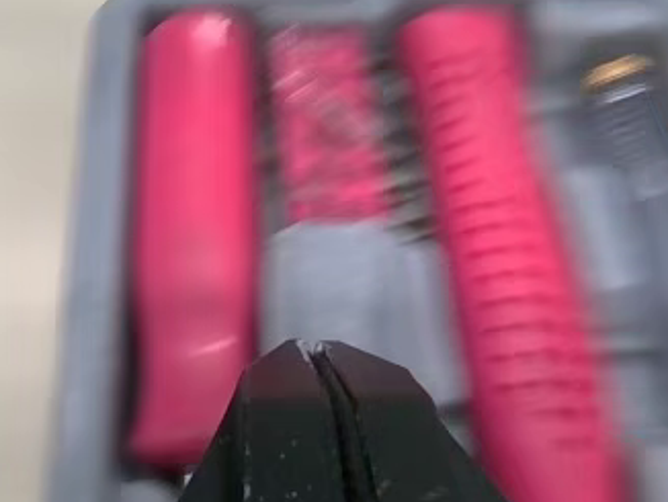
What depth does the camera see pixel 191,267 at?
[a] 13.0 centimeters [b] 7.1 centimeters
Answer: [a]
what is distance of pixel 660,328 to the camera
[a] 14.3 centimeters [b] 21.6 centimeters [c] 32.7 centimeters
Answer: [a]
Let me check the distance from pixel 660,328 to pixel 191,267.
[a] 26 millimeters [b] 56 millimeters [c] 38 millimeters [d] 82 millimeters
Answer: [d]
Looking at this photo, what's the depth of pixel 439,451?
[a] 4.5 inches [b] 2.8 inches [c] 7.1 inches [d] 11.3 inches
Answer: [b]
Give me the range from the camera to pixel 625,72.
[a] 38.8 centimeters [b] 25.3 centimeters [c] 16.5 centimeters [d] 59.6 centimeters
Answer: [c]
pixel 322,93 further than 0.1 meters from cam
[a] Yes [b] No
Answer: [a]
